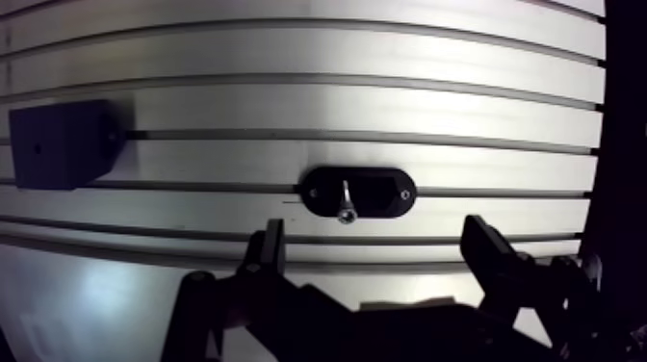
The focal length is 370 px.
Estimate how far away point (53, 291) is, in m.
0.368
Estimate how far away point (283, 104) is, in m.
0.318
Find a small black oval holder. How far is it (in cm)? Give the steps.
Pixel: (380, 192)
Opposite edges: (297, 192), (417, 192)
Size in the image = 417 - 297 = 120 px
True size: about 10.7 cm
Depth = focal length * true size / size in the image = 370 * 10.7 / 120 = 33.0 cm
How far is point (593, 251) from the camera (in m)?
0.348
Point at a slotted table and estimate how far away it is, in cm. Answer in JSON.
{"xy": [385, 107], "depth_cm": 31.7}
